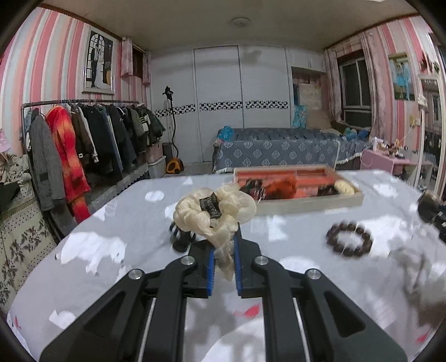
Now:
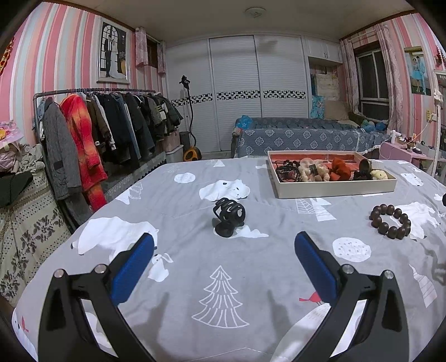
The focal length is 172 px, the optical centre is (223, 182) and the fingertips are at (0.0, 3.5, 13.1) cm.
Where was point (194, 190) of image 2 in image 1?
[161, 208]
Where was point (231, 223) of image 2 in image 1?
[186, 240]
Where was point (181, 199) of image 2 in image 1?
[150, 216]
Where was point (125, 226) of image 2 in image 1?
[99, 240]
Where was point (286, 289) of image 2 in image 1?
[225, 301]
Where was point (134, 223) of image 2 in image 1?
[108, 238]
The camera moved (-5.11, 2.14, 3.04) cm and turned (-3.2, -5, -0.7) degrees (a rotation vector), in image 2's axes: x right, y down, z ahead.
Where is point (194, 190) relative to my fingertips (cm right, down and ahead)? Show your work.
In image 1: (161, 208)
Lens distortion: too large to triangulate
Depth by eye ~ 38.2 cm
Right of the camera = (x - centre x) * depth / focal length = (194 - 223) * 38.2 / 172 = -6.4 cm
Down from the camera = (y - centre y) * depth / focal length = (190 - 182) * 38.2 / 172 = 1.8 cm
From the fingertips = (right, down, depth) - fingertips = (-6.4, 1.8, 38.2) - (0.0, 3.5, 13.1) = (-6.4, -1.7, 25.1) cm
Between the fingers? no
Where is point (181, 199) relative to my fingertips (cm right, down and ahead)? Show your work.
In image 1: (150, 216)
Lens distortion: too large to triangulate
Depth by eye ~ 35.4 cm
Right of the camera = (x - centre x) * depth / focal length = (181 - 223) * 35.4 / 172 = -8.6 cm
Down from the camera = (y - centre y) * depth / focal length = (199 - 182) * 35.4 / 172 = 3.5 cm
From the fingertips = (right, down, depth) - fingertips = (-8.6, 3.5, 35.4) - (0.0, 3.5, 13.1) = (-8.6, 0.0, 22.3) cm
Between the fingers? no
